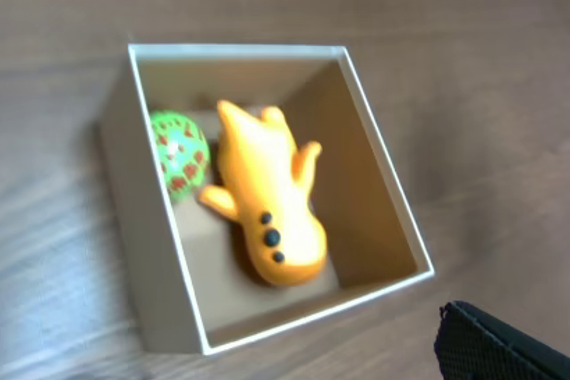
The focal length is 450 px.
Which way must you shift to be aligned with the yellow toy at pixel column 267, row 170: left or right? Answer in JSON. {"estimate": "right"}
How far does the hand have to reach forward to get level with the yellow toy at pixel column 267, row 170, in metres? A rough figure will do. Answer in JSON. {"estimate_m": 0.23}
